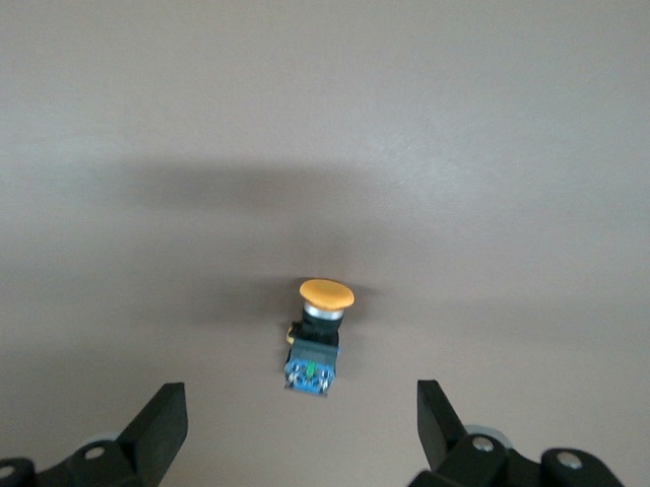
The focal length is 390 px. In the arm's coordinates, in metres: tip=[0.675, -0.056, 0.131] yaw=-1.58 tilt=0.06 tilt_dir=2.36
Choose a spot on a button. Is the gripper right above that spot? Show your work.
Button: at (317, 340)
Where the gripper would land: (316, 307)
Offset right in the image: about -0.001 m
Offset up in the image: about -0.025 m
Image right, in the arm's axes = (cos(yaw), sin(yaw)) = (cos(-1.58), sin(-1.58)) = (-0.009, -1.000)
Image up, in the arm's axes = (-sin(yaw), cos(yaw)) = (1.000, -0.009)
Move = offset right * image right + offset up * image up = -0.001 * (-0.009, -1.000) + (-0.025) * (1.000, -0.009) = (-0.025, 0.001) m
New position = tip + move = (0.675, -0.056) + (-0.025, 0.001) = (0.650, -0.055) m
Distance to move = sqrt((-0.025)^2 + 0.001^2) = 0.025 m
Lined up (within 0.02 m)? 0.025 >= 0.02, so no
